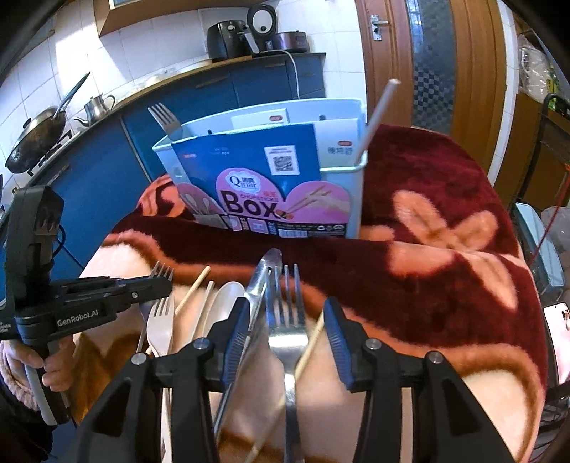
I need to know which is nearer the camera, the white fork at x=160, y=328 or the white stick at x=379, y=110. Between the white fork at x=160, y=328 and the white stick at x=379, y=110, the lens is nearest to the white stick.
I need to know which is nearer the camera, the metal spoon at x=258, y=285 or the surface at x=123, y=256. Between the metal spoon at x=258, y=285 and the surface at x=123, y=256, the lens is nearest to the metal spoon at x=258, y=285.
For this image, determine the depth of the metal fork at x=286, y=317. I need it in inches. Looking through the camera, the metal fork at x=286, y=317 is about 5.6 in away.
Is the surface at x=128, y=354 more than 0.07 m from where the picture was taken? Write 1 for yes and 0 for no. 1
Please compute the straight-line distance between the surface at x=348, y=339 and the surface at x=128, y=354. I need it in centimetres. As the crow flies, the surface at x=348, y=339 to the surface at x=128, y=354 is 18.7 cm.
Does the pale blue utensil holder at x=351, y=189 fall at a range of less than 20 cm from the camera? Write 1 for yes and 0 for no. 1
